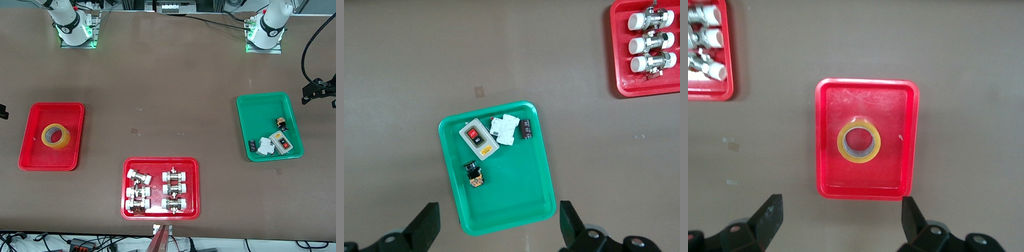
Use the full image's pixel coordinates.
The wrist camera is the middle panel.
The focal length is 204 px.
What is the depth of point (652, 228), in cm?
60.2
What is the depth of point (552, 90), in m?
0.564
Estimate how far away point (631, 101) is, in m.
0.576
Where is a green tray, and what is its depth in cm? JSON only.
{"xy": [516, 210], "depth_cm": 57.5}
